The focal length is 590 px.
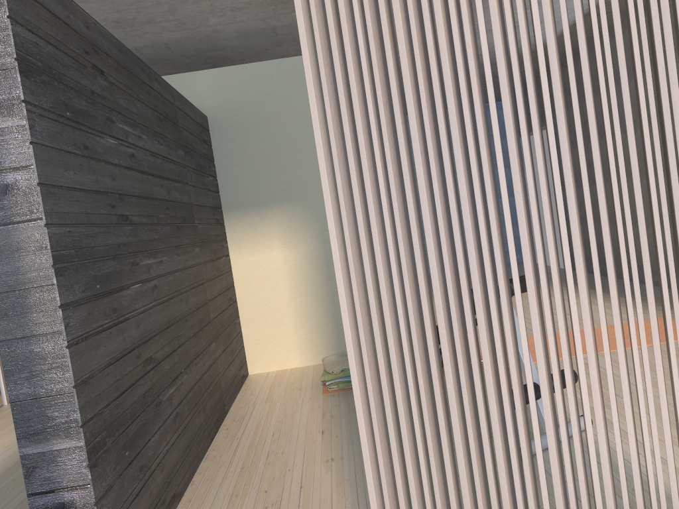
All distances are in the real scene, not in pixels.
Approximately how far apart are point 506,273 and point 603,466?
19.3 inches

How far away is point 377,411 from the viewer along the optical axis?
1.32m

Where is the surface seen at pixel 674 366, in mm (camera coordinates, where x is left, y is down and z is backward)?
(-751, 252, -1320)

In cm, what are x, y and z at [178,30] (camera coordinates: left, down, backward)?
(123, -171, -447)

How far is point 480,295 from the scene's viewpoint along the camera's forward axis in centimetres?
130

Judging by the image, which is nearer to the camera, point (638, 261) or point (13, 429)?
point (13, 429)

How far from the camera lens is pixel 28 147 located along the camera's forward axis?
1776 mm

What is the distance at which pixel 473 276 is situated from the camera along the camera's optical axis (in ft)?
4.28

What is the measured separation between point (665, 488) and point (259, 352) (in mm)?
3294

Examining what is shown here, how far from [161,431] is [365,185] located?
1759 mm

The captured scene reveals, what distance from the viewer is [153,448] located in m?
2.42

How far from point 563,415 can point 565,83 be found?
7058 millimetres

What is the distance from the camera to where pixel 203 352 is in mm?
3472

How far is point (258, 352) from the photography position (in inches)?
192

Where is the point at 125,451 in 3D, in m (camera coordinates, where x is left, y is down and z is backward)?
(0.77, 0.71, -2.13)

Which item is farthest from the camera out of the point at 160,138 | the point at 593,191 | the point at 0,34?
the point at 593,191

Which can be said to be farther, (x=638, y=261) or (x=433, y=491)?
(x=638, y=261)

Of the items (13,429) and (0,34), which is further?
(13,429)

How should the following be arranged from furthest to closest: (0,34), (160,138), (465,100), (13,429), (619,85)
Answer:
1. (619,85)
2. (13,429)
3. (160,138)
4. (0,34)
5. (465,100)

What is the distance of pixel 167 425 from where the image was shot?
2635 millimetres

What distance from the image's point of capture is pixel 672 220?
1.34m

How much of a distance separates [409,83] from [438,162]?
18cm

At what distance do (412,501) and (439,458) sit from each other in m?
0.11
